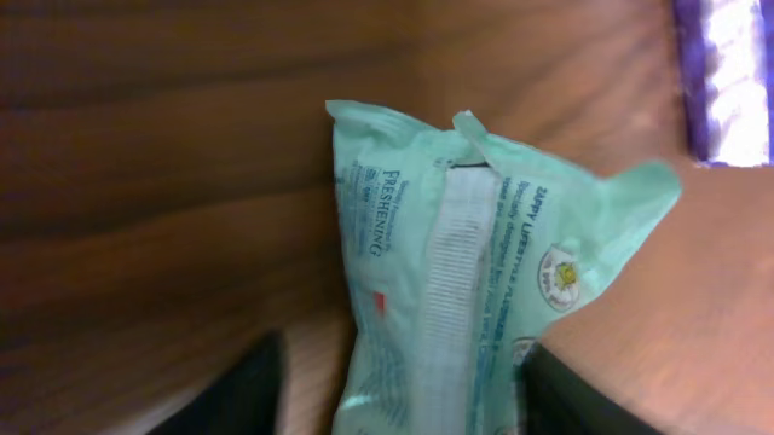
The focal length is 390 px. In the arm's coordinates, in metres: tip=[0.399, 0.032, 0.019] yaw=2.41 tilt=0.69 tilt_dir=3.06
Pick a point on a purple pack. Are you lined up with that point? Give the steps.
Purple pack: at (723, 25)
Spot straight below the gripper: (333, 329)
Gap right in the image ≈ 0.224 m
Gap up in the image ≈ 0.137 m
Image right, in the arm's axes = (cos(yaw), sin(yaw)) = (cos(2.41), sin(2.41)) = (-0.744, 0.668)
Image up, in the arm's axes = (-sin(yaw), cos(yaw)) = (-0.668, -0.744)
Move = gap right × image right + gap up × image up = 0.224 × (-0.744, 0.668) + 0.137 × (-0.668, -0.744) = (-0.258, 0.048) m
New position = tip + move = (0.399, 0.032) + (-0.258, 0.048) = (0.141, 0.080) m
Distance to move = √((-0.258)² + 0.048²) = 0.262 m
Lined up (within 0.02 m)? 0.262 ≥ 0.02, so no
